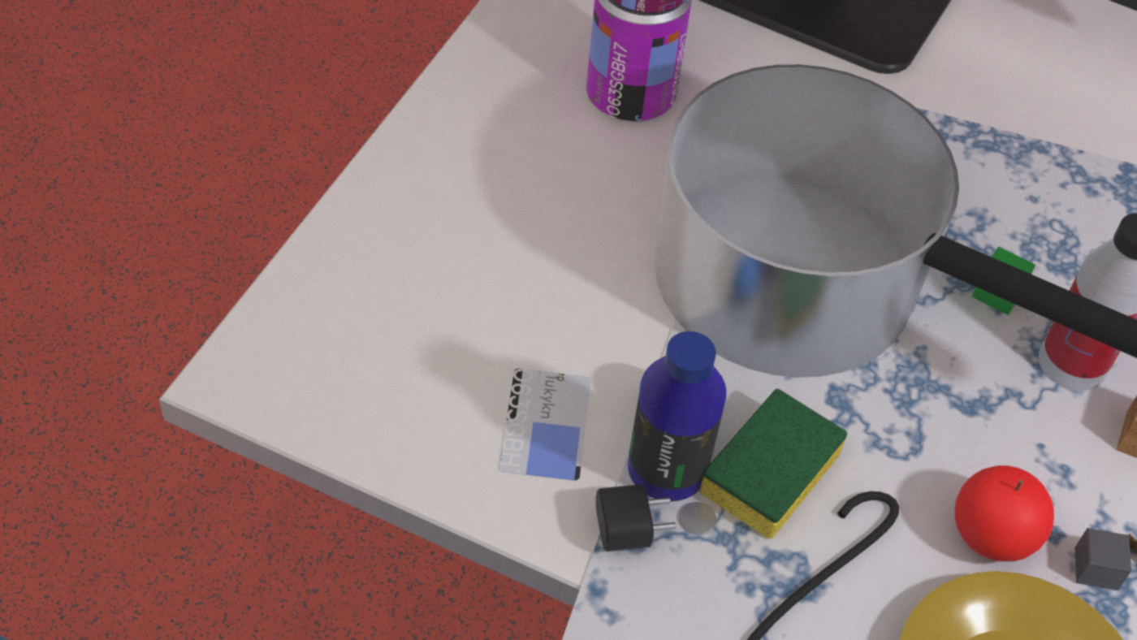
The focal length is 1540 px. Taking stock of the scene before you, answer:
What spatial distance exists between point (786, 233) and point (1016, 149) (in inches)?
8.76

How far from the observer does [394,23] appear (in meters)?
2.322

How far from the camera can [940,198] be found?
108.7 cm

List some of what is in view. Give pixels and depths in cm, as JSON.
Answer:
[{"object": "coin", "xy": [698, 518], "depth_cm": 100.8}, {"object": "card", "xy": [546, 425], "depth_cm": 104.9}]

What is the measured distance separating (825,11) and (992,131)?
0.179 metres

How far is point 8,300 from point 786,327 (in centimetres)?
125.1

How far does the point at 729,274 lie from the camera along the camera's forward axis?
1026 mm

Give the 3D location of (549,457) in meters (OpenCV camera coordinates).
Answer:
(-0.013, 0.092, 1.033)

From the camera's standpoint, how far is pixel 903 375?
1.094 meters

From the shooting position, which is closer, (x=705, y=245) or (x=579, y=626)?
(x=579, y=626)

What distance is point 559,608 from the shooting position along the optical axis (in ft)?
5.686

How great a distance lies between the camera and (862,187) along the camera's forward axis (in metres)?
1.178

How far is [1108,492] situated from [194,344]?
121.8 centimetres

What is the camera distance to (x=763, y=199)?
1.186m

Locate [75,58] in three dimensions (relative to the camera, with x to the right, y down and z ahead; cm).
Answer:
(-71.2, -37.9, 223.3)

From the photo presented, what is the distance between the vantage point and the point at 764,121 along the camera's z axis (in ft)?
3.791

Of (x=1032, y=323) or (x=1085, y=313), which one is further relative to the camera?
(x=1032, y=323)

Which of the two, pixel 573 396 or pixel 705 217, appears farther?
pixel 705 217
